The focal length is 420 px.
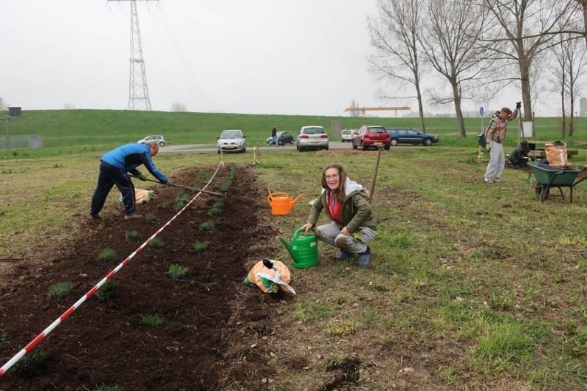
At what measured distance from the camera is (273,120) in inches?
3024

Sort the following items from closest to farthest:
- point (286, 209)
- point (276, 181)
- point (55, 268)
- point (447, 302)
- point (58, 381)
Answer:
point (58, 381), point (447, 302), point (55, 268), point (286, 209), point (276, 181)

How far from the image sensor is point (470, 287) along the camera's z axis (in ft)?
13.4

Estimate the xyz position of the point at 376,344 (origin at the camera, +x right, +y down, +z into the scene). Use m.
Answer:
(0.63, 1.13, 3.14)

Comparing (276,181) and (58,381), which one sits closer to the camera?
(58,381)

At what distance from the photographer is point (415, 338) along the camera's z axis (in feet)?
10.5

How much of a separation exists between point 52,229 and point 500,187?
9130 millimetres

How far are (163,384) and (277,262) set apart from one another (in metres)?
1.81

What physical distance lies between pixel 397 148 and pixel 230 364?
24900mm

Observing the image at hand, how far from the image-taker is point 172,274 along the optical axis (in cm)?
461

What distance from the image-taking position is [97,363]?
9.78ft

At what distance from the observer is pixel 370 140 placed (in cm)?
2325

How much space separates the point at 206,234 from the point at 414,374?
163 inches

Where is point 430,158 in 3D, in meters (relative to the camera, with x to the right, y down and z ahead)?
(5.98, -1.59, 18.17)

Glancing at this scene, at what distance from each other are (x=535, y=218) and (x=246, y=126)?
220 ft

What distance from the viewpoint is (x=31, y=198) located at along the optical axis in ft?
31.4

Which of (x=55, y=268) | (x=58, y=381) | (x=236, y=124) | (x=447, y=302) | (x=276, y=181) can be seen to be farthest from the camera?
(x=236, y=124)

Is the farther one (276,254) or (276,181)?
(276,181)

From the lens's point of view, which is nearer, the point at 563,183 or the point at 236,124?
the point at 563,183

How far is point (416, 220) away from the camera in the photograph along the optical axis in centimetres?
667

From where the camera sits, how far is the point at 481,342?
3055mm

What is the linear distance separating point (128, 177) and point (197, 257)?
2.84m

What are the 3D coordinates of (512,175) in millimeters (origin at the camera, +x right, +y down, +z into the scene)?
(6030, -560, 11516)
